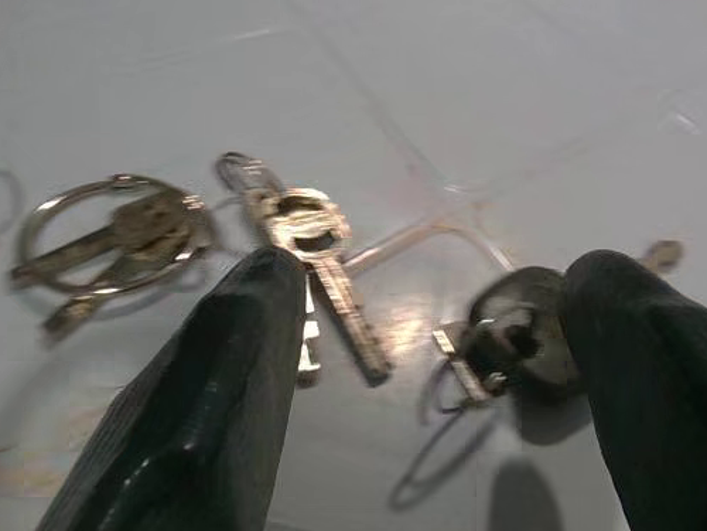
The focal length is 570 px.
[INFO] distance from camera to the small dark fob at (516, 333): 13 cm
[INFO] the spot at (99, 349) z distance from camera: 12 cm
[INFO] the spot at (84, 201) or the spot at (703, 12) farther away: The spot at (703, 12)
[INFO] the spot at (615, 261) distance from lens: 10 cm
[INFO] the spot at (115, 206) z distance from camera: 14 cm
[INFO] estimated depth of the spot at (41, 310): 12 cm
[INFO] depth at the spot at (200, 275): 13 cm
